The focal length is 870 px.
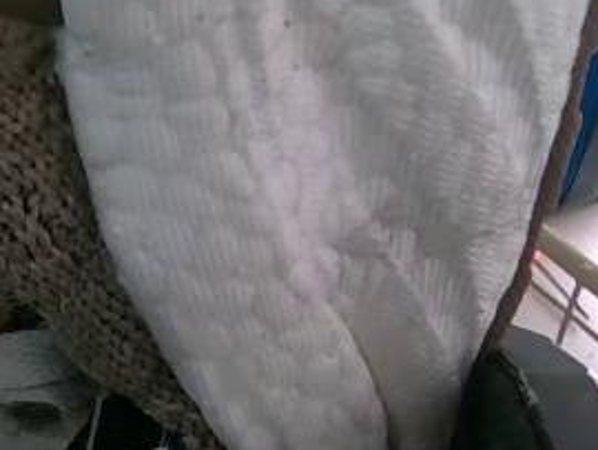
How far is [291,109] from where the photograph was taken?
0.219 ft

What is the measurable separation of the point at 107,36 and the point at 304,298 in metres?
0.026

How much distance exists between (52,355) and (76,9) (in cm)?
3.9

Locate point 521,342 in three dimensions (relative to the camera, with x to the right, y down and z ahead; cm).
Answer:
(2.2, 1.2, 8.6)

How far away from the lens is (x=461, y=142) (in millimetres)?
73

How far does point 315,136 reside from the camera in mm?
69

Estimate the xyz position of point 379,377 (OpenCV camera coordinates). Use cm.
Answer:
(0.7, 1.4, 7.9)

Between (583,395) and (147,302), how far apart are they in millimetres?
40

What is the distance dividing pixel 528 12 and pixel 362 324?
1.16 inches

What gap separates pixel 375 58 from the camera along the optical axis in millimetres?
69

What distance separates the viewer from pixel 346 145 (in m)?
0.071

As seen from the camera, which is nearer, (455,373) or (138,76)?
(138,76)

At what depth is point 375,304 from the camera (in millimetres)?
77

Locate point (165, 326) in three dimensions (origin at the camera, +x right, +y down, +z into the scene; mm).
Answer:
(-11, 8, 67)

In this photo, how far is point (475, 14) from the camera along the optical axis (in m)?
0.071

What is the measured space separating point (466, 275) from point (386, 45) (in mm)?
22

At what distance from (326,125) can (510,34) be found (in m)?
0.017

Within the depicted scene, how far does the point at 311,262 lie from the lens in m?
0.071

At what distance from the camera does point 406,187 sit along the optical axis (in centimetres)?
7.4
